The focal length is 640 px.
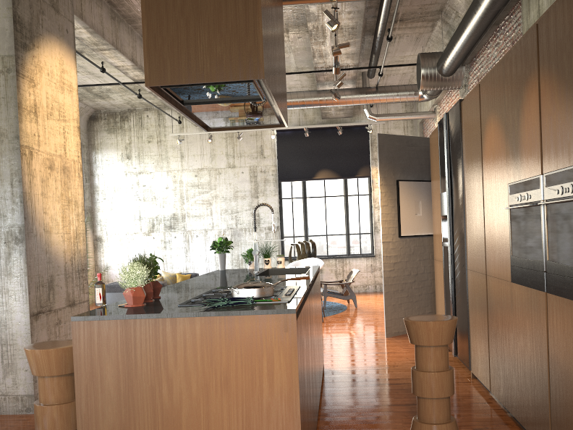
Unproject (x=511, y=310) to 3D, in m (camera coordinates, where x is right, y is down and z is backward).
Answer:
(1.84, 0.78, -5.20)

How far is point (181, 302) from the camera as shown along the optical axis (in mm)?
3999

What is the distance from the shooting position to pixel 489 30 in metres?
9.05

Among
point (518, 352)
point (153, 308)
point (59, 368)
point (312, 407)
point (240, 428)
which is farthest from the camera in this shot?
point (518, 352)

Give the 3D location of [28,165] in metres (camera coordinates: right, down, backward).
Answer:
(-2.57, -0.49, -6.45)

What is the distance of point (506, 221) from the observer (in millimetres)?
5257

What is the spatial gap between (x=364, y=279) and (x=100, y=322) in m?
14.0

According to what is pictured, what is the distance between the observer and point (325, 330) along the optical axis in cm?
1074

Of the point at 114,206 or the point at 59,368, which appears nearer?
the point at 59,368

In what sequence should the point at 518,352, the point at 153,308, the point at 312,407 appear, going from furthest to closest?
1. the point at 518,352
2. the point at 312,407
3. the point at 153,308

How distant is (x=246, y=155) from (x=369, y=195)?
137 inches

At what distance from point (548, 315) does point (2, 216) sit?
5.02 metres

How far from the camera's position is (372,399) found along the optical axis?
619 cm

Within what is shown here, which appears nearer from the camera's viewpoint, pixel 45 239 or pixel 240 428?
pixel 240 428

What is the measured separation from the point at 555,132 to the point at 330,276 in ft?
43.6

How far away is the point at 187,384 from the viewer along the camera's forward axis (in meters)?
3.46

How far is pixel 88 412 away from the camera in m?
3.50

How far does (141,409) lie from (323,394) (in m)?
3.33

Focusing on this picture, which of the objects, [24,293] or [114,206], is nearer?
[24,293]

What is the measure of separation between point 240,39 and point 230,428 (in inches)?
83.2

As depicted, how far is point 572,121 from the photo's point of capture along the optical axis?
147 inches

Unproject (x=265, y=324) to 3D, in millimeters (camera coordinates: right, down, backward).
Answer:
(-115, 591, -3432)

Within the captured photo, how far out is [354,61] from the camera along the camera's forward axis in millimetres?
11536
